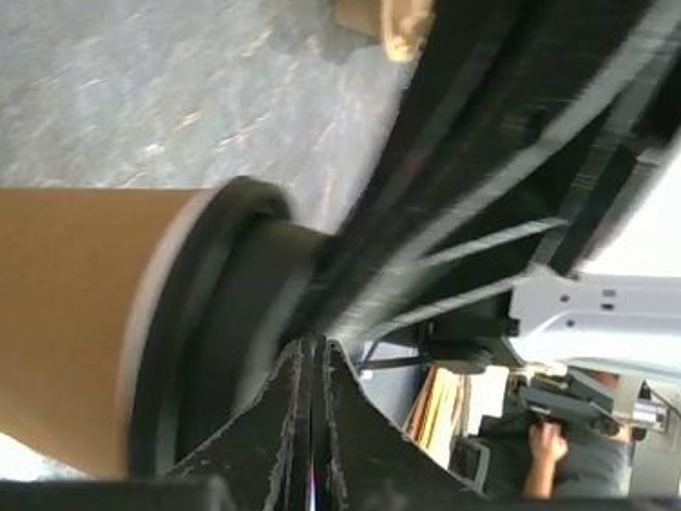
Work out how far pixel column 299, row 327 is from the camera's viewpoint. Use a full sentence.
The distance from the camera to pixel column 299, row 327 comes out to 17.1 centimetres.
Is pixel column 489, row 457 at less than 300 centimetres from the camera? Answer yes or no.
yes
How much distance separates the camera from pixel column 346, row 316? Use a full sentence.
Measured from the camera, pixel column 346, row 316 is 16.9 centimetres away.
Compute the depth of pixel column 194, row 428 in camera coordinates. Use a full sentence.
From where the picture was taken, pixel column 194, row 428 is about 14.6 centimetres away.
What depth does the camera see pixel column 593, row 33 at? Use a full sentence.
In camera coordinates, pixel column 593, row 33 has a depth of 14.1 centimetres.
